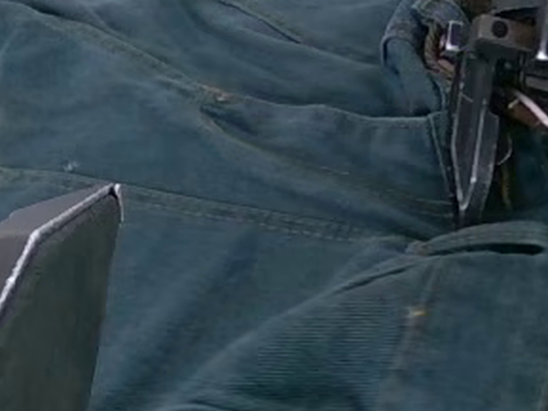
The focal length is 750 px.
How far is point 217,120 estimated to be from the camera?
349 mm

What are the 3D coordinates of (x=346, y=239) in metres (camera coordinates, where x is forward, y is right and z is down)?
(0.281, 0.027, 0.013)

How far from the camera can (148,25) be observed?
42.5 cm

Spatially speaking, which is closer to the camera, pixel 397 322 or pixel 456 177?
pixel 397 322

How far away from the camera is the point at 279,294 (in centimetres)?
26.2

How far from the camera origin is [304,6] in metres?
0.44

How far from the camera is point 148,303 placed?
0.883ft

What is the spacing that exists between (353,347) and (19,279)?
0.16 m

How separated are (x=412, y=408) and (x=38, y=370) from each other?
154 millimetres

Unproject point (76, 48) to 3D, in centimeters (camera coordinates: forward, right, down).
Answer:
(41.3, -10.8, -8.7)

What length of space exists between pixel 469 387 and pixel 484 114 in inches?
3.97

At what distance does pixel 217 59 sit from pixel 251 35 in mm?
29

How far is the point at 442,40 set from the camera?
1.009ft

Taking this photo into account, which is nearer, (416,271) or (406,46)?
(416,271)

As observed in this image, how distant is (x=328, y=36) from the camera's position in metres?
0.41

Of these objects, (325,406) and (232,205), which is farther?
(232,205)

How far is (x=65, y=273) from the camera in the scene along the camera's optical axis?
0.271 feet

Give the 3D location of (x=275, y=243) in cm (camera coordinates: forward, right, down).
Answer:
(28.3, 0.1, 1.4)

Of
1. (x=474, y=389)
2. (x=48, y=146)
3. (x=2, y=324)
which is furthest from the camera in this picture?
(x=48, y=146)

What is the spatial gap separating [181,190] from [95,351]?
0.22 meters

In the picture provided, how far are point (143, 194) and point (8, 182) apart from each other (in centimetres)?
6.3

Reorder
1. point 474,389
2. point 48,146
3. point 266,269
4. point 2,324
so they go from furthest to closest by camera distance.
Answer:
1. point 48,146
2. point 266,269
3. point 474,389
4. point 2,324

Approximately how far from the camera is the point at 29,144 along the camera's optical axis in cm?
34.6
